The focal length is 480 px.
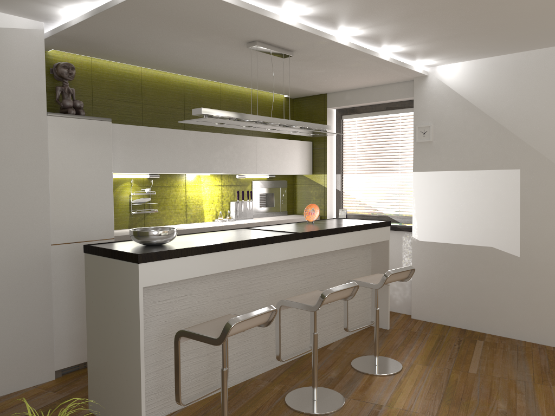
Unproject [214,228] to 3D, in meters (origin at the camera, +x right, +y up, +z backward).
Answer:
(-0.65, -0.22, -4.96)

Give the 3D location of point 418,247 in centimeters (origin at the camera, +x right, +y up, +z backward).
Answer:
(155, -44, -531)

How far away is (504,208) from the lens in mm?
4686

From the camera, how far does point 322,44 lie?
393 cm

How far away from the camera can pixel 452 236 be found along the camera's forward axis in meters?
5.05

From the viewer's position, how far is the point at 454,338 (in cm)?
470

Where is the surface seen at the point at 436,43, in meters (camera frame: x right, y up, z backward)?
(1.39, 1.45, -4.21)

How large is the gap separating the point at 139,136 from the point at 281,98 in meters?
2.47

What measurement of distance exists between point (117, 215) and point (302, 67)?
231 cm

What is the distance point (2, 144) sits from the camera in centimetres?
344

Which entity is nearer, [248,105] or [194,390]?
[194,390]

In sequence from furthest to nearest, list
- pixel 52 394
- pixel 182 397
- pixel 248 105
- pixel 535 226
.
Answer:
1. pixel 248 105
2. pixel 535 226
3. pixel 52 394
4. pixel 182 397

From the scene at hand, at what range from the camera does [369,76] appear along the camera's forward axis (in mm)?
5141

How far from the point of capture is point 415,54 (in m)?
4.62

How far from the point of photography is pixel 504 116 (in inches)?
183

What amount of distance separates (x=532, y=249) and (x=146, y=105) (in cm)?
400

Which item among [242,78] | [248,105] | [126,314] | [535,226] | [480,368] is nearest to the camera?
[126,314]

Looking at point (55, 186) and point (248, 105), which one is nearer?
point (55, 186)

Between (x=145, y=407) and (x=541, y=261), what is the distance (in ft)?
12.1

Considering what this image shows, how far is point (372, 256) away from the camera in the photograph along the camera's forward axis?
16.7 feet

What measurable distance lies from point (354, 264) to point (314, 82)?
212 centimetres

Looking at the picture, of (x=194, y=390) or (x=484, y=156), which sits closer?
(x=194, y=390)

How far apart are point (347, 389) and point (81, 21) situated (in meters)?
3.26
